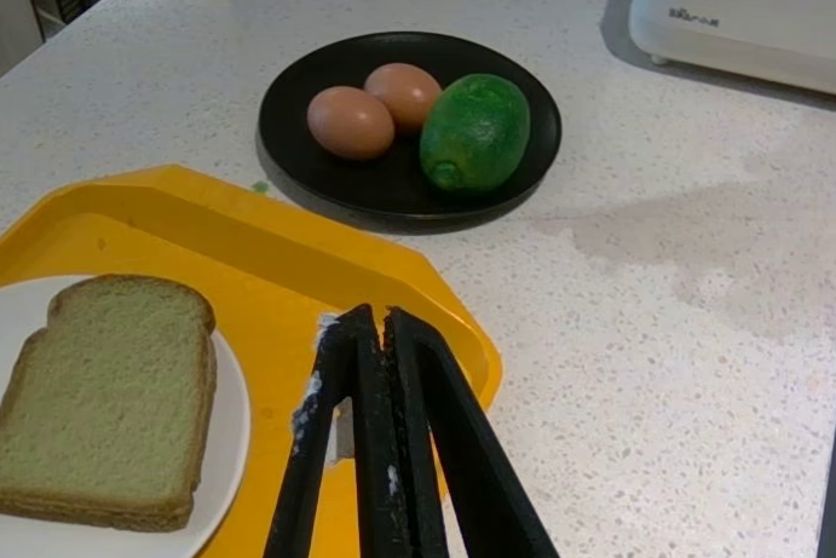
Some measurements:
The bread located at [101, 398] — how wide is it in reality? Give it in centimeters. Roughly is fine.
10
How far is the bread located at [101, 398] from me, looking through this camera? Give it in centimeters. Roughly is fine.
39
